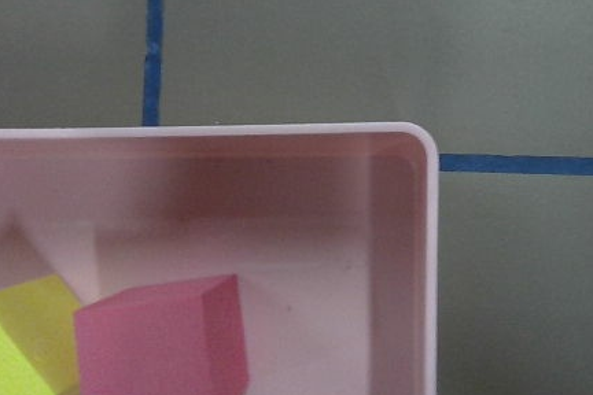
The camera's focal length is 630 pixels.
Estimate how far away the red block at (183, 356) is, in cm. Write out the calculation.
Actual size ~ 7.9 cm
Opposite edges: (80, 370), (243, 348)
Apparent size = sqrt((243 - 80)**2 + (370 - 348)**2) = 164 px
Distance from the camera = focal length * actual size / apparent size = 630 * 7.9 / 164 = 30.3 cm
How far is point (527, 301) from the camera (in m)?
0.348
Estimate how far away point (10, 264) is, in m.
0.365
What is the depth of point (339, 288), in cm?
35.3
